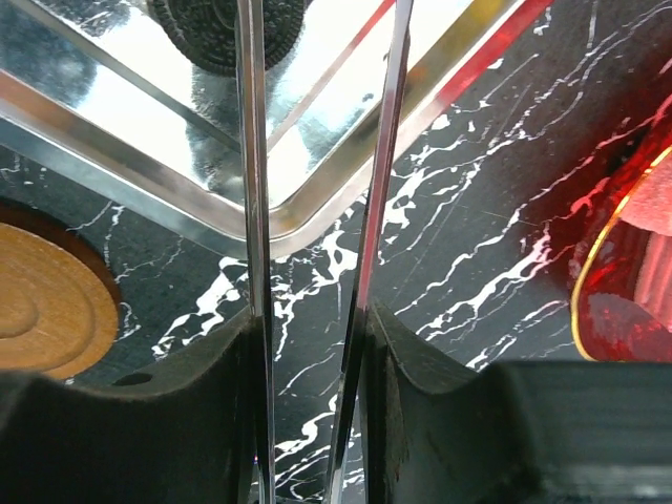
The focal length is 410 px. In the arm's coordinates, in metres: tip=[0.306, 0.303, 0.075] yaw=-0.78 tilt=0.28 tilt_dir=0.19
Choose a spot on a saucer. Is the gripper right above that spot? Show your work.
Saucer: pixel (42, 295)
Where the gripper would land: (299, 227)
Offset right in the image ≈ -0.118 m
Offset up in the image ≈ -0.025 m
Image right, in the arm's axes = (cos(yaw), sin(yaw)) = (cos(-0.78), sin(-0.78)) = (0.711, -0.703)
Image up, in the arm's axes = (-sin(yaw), cos(yaw)) = (0.703, 0.711)
Move = offset right × image right + offset up × image up = -0.118 × (0.711, -0.703) + (-0.025) × (0.703, 0.711) = (-0.101, 0.065) m
Goal = tip + move = (0.306, 0.303) + (-0.101, 0.065) = (0.205, 0.368) m
Length of the move = √((-0.101)² + 0.065²) = 0.120 m
Lined up (within 0.02 m)? 0.120 ≥ 0.02, so no
